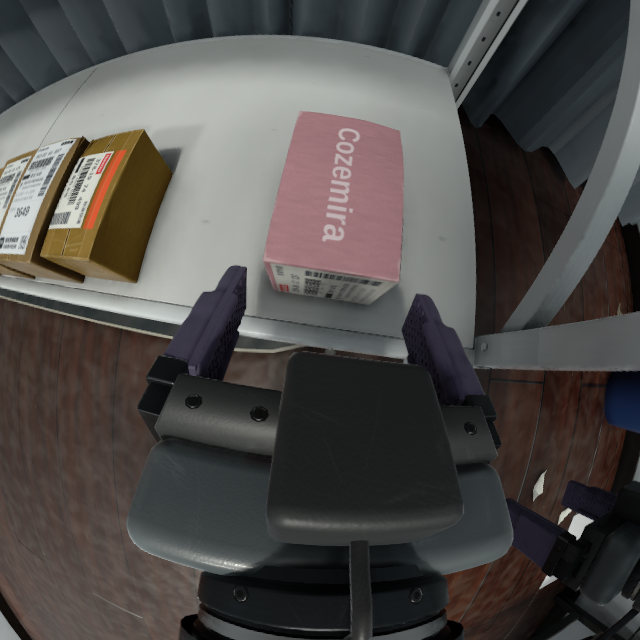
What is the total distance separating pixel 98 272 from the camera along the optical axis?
0.640 ft

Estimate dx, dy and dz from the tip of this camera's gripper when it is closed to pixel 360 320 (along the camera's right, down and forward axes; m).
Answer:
(0.030, 0.012, 0.086)

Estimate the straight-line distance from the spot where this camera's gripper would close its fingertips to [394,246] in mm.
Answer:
57

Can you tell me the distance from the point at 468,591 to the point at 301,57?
1125mm

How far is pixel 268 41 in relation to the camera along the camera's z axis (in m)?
0.291

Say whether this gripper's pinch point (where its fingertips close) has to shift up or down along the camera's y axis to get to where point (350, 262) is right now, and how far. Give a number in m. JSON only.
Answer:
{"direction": "up", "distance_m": 0.024}

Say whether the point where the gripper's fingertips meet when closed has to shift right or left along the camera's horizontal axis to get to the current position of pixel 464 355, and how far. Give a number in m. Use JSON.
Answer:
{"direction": "right", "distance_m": 0.059}

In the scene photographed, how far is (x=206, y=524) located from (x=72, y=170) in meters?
0.310

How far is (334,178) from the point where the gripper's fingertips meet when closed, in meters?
0.087

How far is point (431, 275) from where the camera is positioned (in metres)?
0.255

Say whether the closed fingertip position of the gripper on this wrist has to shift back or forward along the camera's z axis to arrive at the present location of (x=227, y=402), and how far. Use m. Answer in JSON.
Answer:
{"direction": "back", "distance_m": 0.090}

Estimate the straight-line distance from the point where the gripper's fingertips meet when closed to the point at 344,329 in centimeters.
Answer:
8.8

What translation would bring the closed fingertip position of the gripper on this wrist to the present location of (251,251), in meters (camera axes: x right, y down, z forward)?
(-0.068, -0.051, 0.087)

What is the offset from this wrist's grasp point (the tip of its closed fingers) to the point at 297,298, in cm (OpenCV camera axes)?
(-2.5, -0.7, 8.5)

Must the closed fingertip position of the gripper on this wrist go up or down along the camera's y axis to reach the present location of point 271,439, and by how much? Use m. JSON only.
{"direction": "down", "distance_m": 0.040}

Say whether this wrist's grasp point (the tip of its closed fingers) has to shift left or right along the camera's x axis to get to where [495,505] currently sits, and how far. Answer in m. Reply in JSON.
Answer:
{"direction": "right", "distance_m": 0.039}

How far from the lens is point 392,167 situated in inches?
7.05

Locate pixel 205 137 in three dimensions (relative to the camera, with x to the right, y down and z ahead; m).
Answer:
(-0.133, -0.212, 0.257)

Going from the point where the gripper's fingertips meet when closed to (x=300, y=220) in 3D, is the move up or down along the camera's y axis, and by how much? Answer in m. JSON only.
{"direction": "up", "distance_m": 0.051}

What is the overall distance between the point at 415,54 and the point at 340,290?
1.742 feet
